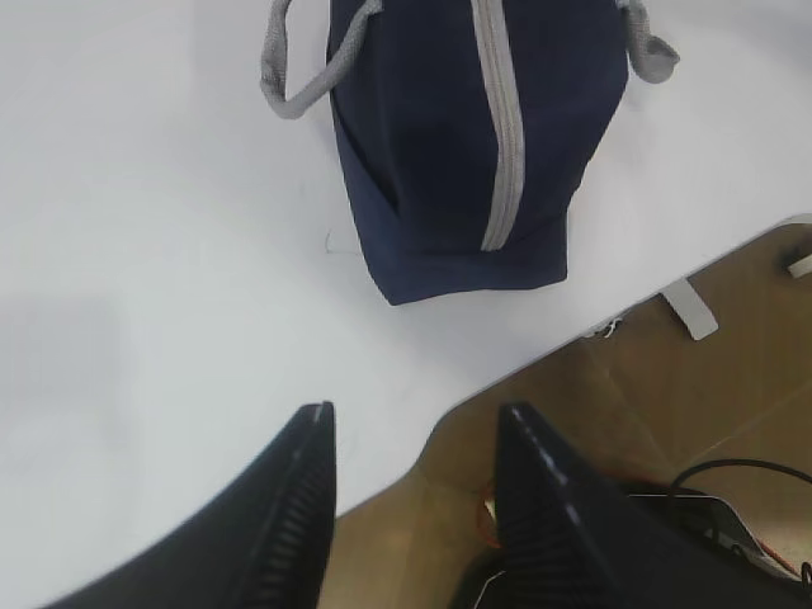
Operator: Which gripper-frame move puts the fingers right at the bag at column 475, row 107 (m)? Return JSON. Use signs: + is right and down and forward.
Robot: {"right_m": 0.03, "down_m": -0.05, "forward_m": 0.20}
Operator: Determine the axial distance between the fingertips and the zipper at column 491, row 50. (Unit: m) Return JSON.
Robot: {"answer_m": 0.20}
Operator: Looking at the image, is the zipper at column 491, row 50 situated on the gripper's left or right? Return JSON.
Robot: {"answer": "right"}
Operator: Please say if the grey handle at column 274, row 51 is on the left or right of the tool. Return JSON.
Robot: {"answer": "left"}
